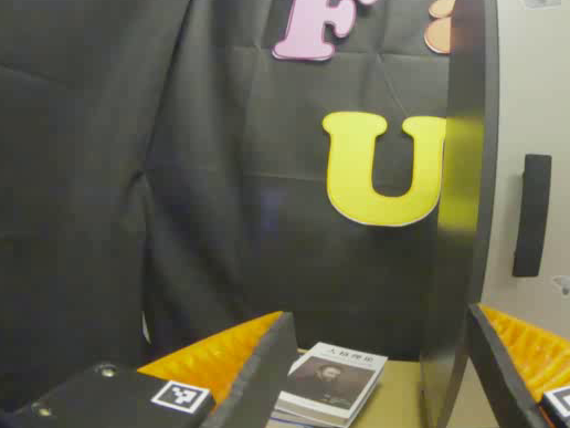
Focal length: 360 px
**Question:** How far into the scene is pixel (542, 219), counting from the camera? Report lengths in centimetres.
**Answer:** 27.9 cm

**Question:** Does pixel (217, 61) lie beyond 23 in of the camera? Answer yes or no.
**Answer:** yes

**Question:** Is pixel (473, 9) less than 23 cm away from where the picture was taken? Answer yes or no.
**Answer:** no

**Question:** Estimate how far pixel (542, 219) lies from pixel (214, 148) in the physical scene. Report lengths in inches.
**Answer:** 31.9 in

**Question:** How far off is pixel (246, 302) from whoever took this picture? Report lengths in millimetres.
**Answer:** 962 mm

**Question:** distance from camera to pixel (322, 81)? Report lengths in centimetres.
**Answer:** 88.4 cm

